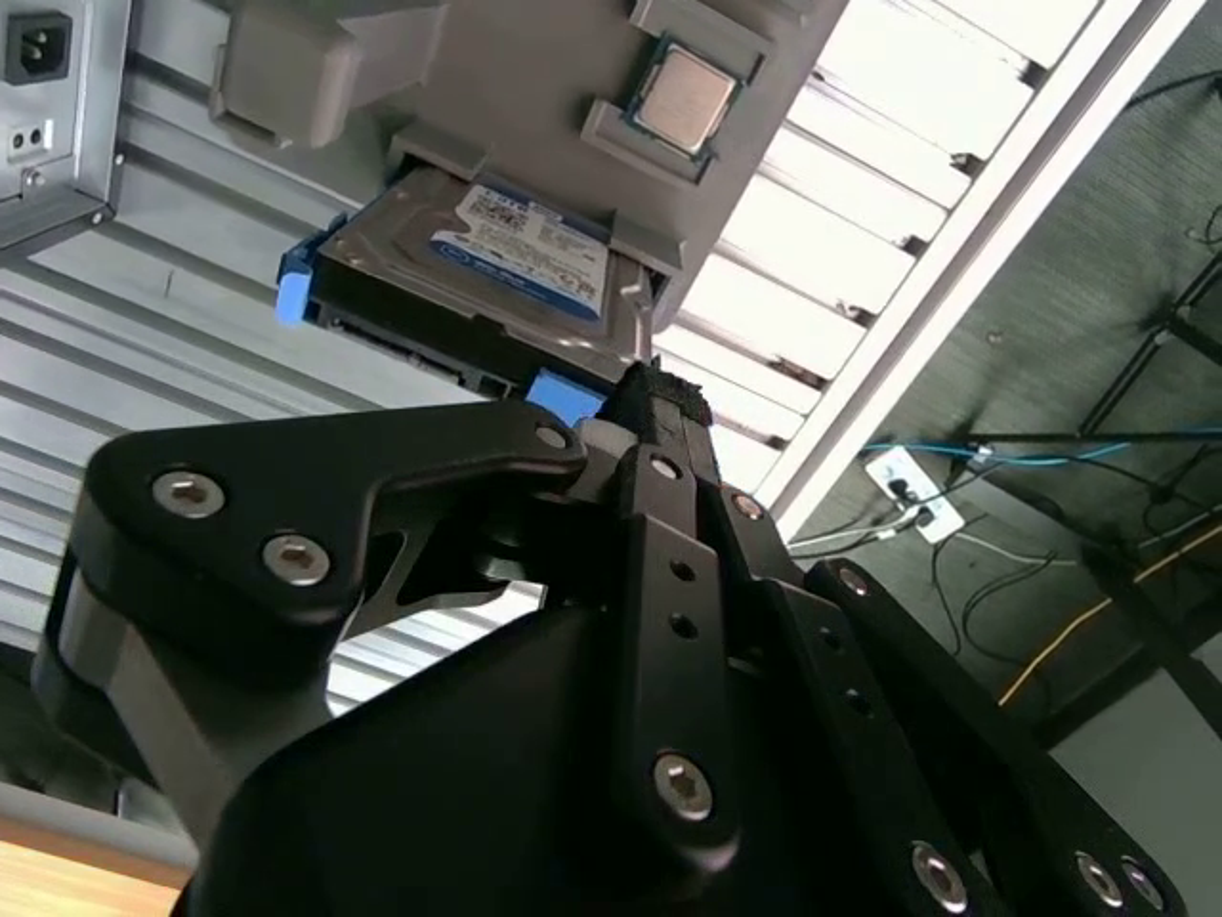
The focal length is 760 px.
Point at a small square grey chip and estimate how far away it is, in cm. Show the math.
Location: (684, 96)
Edge pixels: (649, 80), (720, 121)
Apparent span = √((720 - 649)² + (121 - 80)²) = 82 px
Actual span ≈ 3.3 cm
Distance = focal length × actual span / apparent span = 760 × 3.3 / 82 = 30.6 cm
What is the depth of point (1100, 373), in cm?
127.2
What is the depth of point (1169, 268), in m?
1.175
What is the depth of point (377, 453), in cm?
9.0
